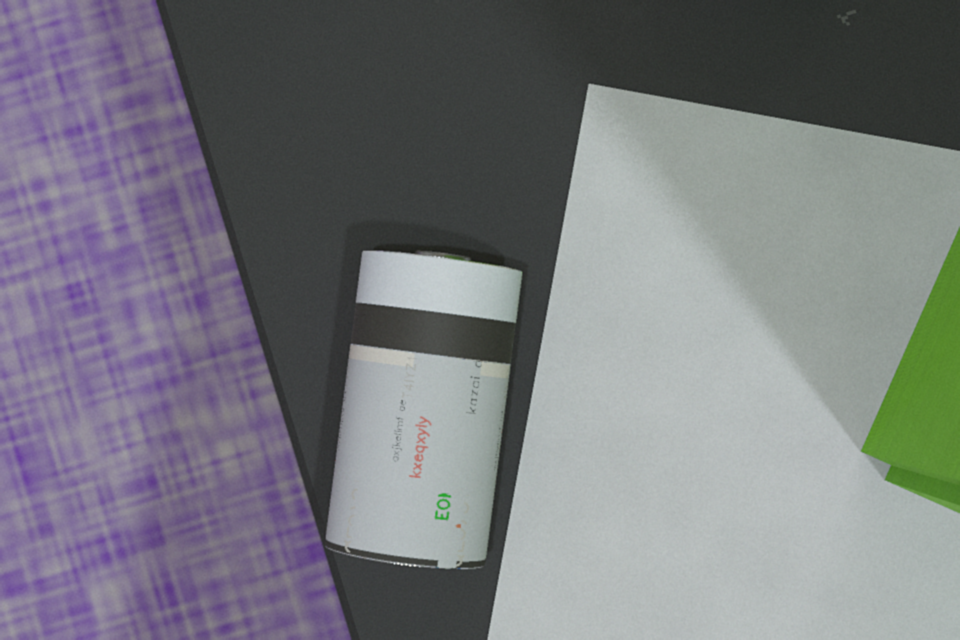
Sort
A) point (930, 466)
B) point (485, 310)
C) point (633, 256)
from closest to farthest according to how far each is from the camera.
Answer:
point (930, 466), point (485, 310), point (633, 256)

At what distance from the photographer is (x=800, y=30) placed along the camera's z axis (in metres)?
0.424

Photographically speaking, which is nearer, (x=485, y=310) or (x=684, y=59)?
(x=485, y=310)

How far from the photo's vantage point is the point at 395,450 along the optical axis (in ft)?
1.280

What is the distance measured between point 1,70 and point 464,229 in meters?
0.760

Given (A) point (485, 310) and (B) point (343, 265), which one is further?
(B) point (343, 265)

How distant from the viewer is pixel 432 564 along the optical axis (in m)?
0.390

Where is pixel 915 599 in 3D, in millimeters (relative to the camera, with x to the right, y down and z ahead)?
(93, 59, 421)

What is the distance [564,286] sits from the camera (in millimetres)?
422

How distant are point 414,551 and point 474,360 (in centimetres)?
3.9

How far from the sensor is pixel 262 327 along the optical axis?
42.3 centimetres

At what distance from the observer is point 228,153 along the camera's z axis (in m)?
0.423

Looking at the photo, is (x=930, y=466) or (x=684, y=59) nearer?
(x=930, y=466)

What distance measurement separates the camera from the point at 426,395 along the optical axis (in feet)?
1.279

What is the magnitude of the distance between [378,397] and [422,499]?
22mm

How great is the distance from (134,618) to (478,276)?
30.46 inches

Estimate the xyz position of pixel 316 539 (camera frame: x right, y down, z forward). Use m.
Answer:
(-0.092, 0.124, 1.120)

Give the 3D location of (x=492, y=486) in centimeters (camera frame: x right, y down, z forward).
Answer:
(0.3, 3.4, 40.2)

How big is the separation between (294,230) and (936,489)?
0.144 m

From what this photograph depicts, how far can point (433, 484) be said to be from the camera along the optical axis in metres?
0.390

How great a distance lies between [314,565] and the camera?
112.0 cm

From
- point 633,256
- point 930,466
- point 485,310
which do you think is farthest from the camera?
point 633,256

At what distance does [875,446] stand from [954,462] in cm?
6.7
